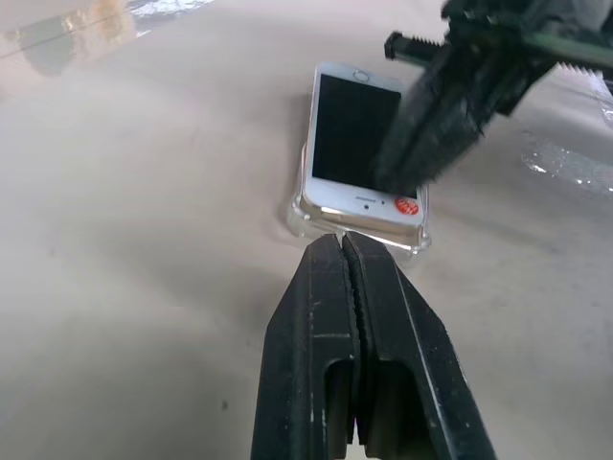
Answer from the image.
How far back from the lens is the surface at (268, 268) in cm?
14
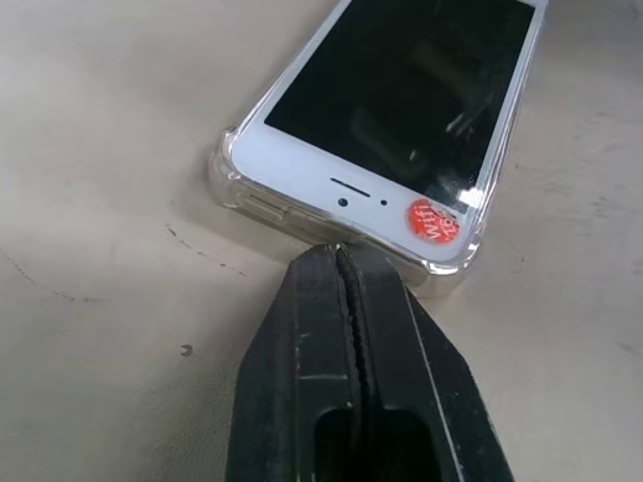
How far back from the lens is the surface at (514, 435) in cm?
9
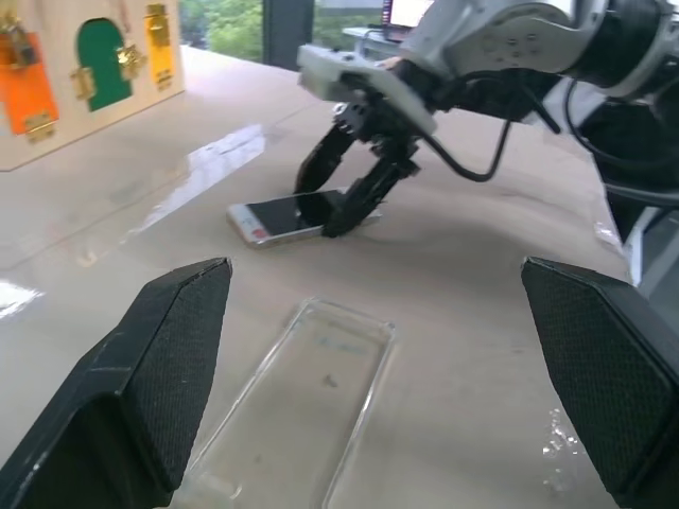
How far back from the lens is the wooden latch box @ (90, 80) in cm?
41
